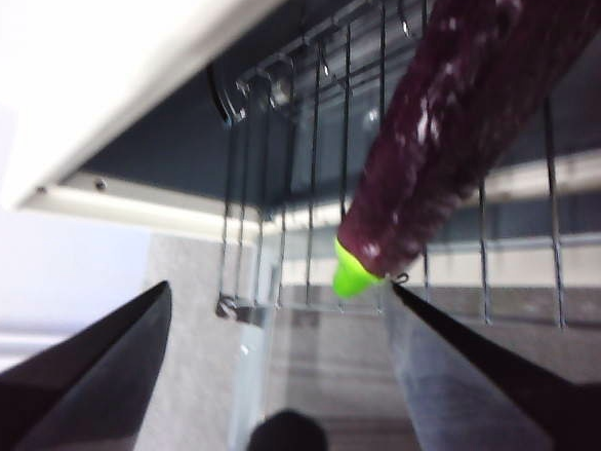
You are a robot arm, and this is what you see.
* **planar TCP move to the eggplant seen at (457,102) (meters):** 0.053 to the right, then 0.050 up
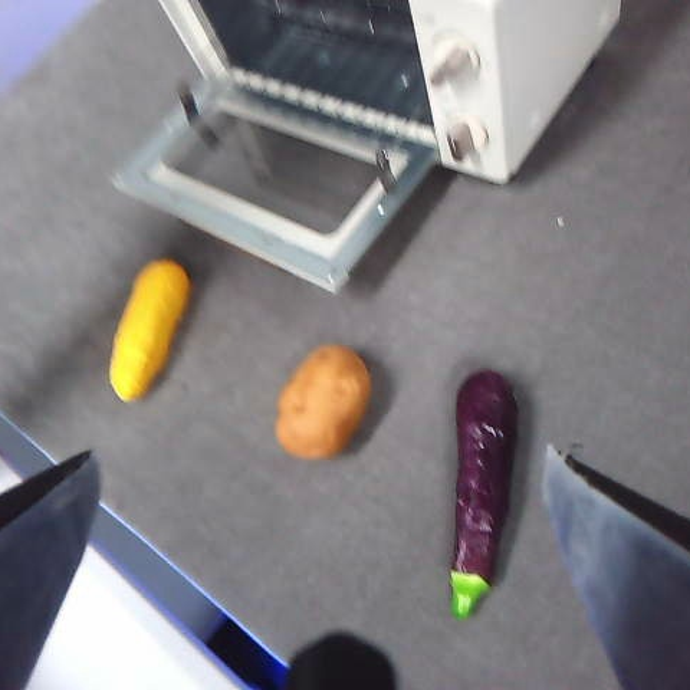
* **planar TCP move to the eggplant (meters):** 0.105 to the right, then 0.166 down
